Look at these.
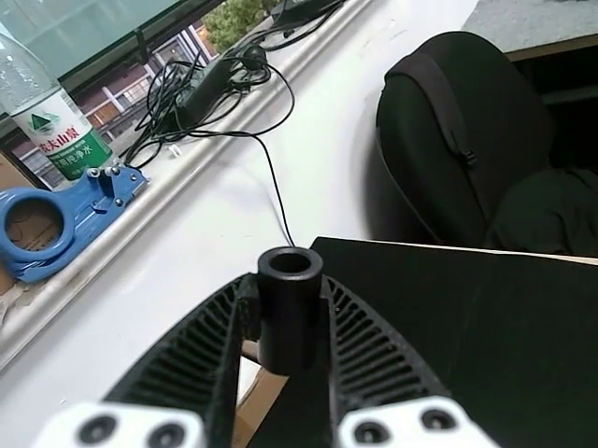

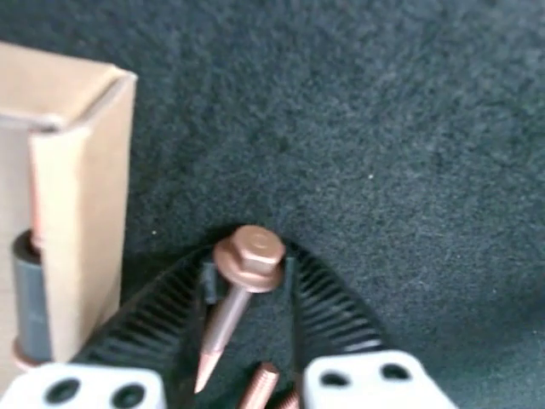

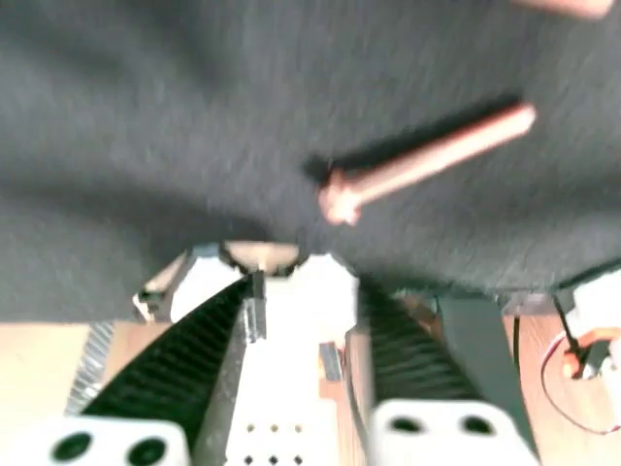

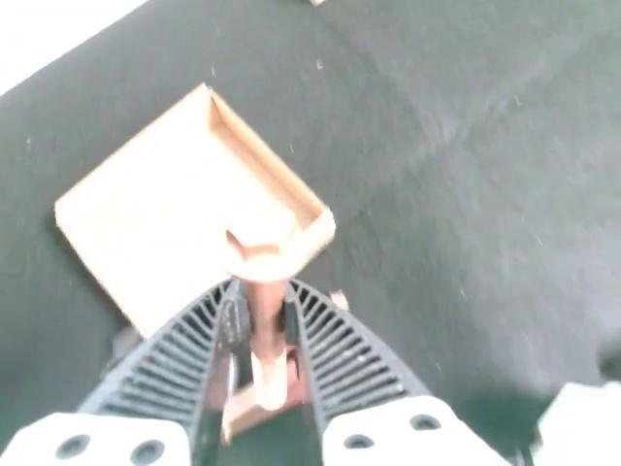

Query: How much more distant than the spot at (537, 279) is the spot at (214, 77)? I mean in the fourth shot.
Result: 10.4 centimetres.
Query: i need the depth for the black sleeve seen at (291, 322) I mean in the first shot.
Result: 12.6 centimetres.
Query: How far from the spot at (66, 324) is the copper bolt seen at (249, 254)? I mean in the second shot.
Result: 4.5 centimetres.
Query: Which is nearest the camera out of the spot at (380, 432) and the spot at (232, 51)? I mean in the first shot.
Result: The spot at (380, 432).
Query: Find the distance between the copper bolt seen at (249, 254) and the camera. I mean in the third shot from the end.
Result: 10.4 centimetres.
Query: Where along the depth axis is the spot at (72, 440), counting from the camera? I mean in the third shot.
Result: 7.1 centimetres.
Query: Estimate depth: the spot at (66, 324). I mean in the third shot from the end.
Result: 8.1 centimetres.
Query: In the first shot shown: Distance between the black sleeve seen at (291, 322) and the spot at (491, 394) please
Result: 37.8 centimetres.
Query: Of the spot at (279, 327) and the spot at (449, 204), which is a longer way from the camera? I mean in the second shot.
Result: The spot at (279, 327).
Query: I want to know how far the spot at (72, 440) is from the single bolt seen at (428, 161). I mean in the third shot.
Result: 12.3 centimetres.
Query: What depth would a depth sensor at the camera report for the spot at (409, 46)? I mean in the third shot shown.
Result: 12.6 centimetres.
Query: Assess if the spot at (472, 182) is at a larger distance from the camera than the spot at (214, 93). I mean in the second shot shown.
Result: Yep.
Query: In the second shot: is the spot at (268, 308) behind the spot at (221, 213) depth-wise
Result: Yep.
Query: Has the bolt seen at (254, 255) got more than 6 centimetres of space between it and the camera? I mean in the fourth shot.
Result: Yep.
